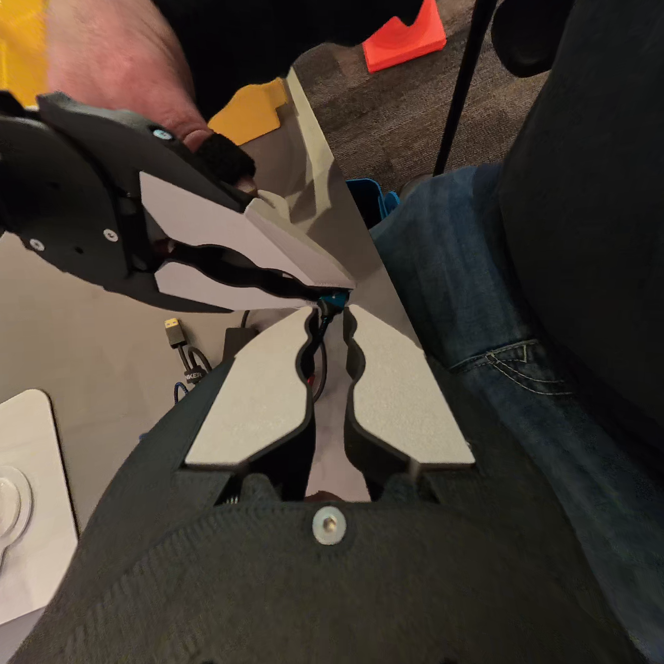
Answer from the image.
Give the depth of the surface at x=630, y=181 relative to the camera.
13.3 cm.
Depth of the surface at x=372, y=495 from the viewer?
24.7 cm.
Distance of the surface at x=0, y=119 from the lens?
9.7 cm.
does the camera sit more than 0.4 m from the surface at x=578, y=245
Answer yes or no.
No.
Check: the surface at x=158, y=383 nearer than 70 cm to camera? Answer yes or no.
Yes.
